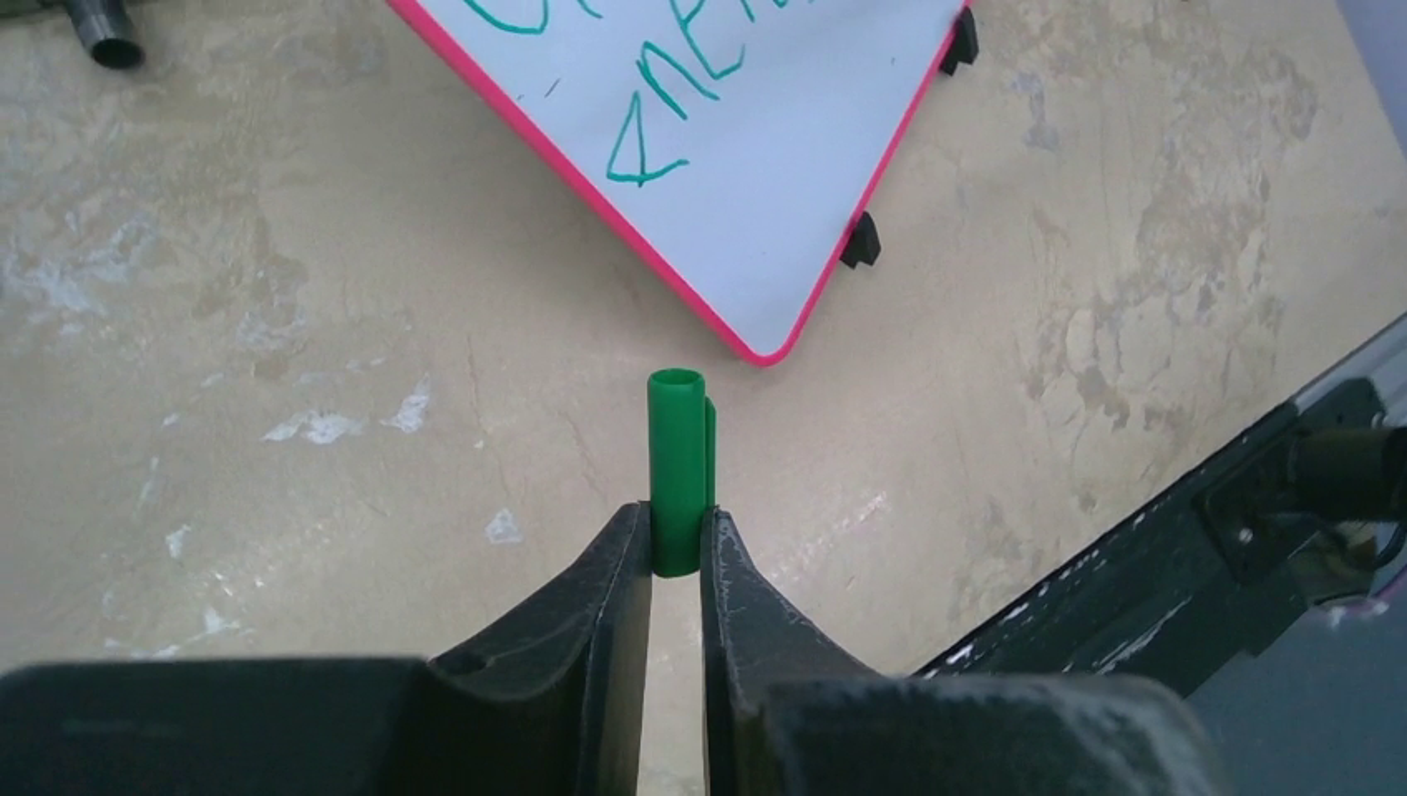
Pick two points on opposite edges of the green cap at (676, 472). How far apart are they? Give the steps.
Physical span ≈ 1.3 cm
Opposite edges: (649, 473), (714, 472)
Span in pixels = √((714 - 649)² + (473 - 472)²) = 65 px
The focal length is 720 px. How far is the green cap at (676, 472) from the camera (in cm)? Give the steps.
Distance = focal length × physical span / span in pixels = 720 × 1.3 / 65 = 14.4 cm
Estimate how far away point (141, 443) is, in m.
0.298
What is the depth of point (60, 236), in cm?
29.7
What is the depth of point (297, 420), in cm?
31.7
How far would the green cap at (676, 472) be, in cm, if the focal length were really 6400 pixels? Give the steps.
Distance = focal length × physical span / span in pixels = 6400 × 1.3 / 65 = 128.0 cm
